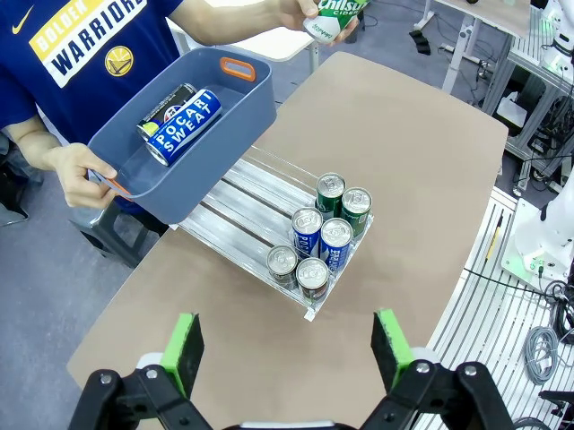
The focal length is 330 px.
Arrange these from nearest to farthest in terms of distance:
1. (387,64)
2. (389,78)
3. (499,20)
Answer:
(389,78), (499,20), (387,64)

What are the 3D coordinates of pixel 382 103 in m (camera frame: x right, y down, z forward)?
(0.260, -0.314, 0.826)

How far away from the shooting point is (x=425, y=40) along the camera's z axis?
2.136 m

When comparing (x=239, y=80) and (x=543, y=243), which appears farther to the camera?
(x=543, y=243)

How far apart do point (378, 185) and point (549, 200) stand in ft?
5.519

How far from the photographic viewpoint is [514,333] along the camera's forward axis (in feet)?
2.111

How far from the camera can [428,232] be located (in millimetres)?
650

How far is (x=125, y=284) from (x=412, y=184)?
0.690m

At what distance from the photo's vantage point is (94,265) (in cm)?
162.8

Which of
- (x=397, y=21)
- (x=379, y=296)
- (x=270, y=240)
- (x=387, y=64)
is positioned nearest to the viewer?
(x=379, y=296)

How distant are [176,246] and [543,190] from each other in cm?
210.0

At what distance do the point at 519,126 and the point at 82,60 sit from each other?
2040mm

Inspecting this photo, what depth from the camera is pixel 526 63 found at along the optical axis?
1.098 metres

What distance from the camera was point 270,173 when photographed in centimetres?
74.8

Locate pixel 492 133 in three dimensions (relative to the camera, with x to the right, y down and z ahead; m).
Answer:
(0.575, -0.237, 0.758)

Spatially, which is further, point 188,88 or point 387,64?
point 387,64

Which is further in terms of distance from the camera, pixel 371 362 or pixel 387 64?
pixel 387 64

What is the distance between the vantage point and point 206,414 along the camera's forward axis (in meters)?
0.522

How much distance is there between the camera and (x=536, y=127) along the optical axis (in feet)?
4.471

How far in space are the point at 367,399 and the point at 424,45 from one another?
2569 mm

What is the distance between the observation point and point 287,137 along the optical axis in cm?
79.4

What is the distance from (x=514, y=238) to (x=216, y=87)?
0.838 metres

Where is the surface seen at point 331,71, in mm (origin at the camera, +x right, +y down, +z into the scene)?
(132, -443, 904)
